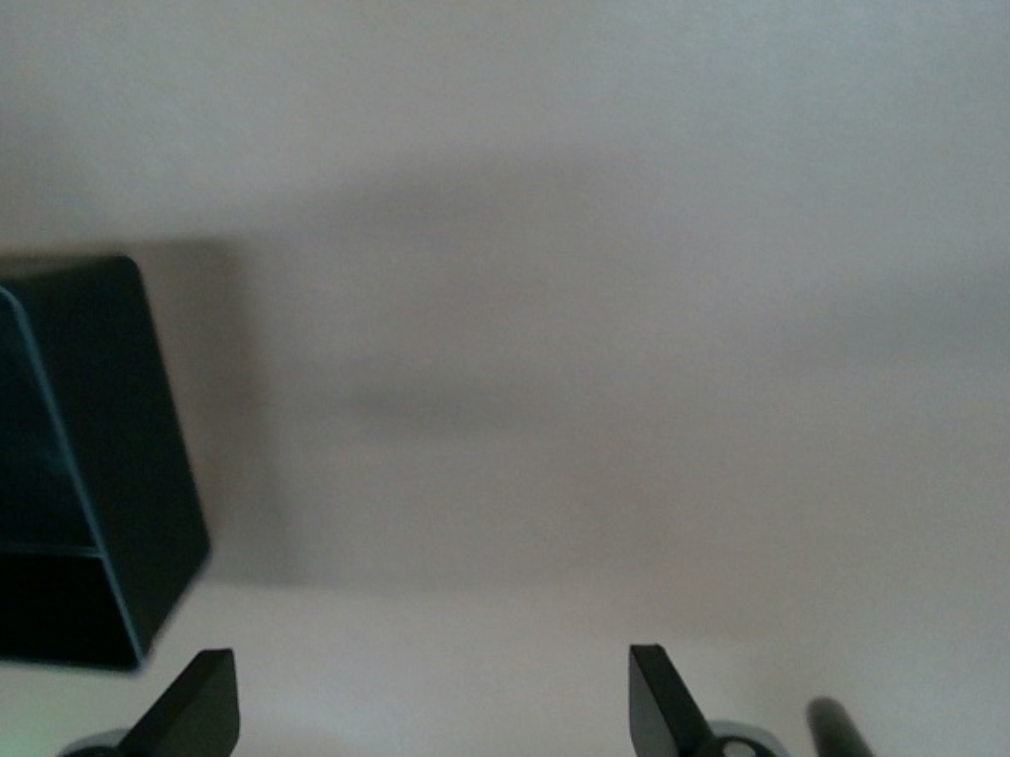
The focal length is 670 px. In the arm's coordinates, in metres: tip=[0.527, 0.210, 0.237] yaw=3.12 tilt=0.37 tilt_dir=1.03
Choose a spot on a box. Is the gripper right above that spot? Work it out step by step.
Box: at (42, 463)
Where the gripper would land: (530, 348)
Error right in the picture ~ -0.316 m
Error up in the picture ~ -0.085 m
Picture right, in the arm's axes = (cos(yaw), sin(yaw)) = (cos(3.12), sin(3.12)) = (-1.000, 0.022)
Picture up, in the arm's axes = (-sin(yaw), cos(yaw)) = (-0.022, -1.000)
Move = error right * picture right + error up * picture up = -0.316 * (-1.000, 0.022) + (-0.085) * (-0.022, -1.000) = (0.318, 0.078) m
Goal = tip + move = (0.527, 0.210) + (0.318, 0.078) = (0.845, 0.288) m
Length of the move = sqrt(0.318**2 + 0.078**2) = 0.327 m
Lined up (within 0.02 m)? 0.327 >= 0.02, so no
